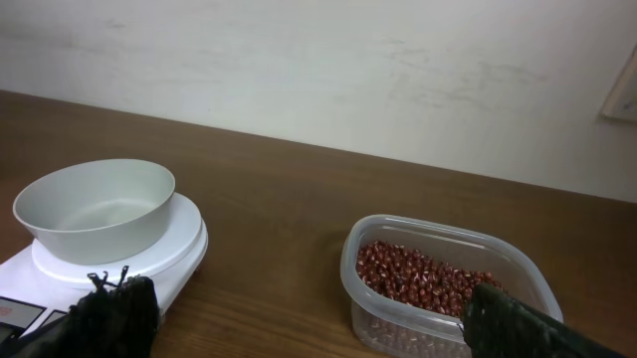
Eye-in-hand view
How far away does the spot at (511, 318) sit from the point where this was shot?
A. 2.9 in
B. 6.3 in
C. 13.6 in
A. 2.9 in

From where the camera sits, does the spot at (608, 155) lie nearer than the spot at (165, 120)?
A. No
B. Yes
B. Yes

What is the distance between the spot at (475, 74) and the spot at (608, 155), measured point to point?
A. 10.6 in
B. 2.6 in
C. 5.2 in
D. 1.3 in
A. 10.6 in

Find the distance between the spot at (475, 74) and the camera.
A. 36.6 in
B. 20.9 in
B. 20.9 in

